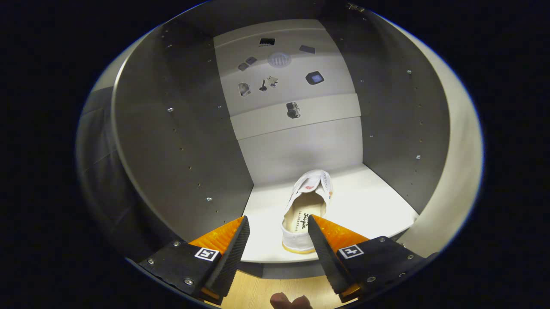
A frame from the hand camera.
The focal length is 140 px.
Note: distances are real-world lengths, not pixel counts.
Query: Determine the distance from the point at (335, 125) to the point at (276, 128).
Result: 15.5 cm
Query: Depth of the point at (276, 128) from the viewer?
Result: 35.0 cm
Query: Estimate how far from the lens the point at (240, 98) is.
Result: 32.2 cm
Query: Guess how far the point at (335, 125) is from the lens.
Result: 34.1 cm
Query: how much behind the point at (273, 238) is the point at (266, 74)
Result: 7.2 cm
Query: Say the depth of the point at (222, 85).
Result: 30.3 cm
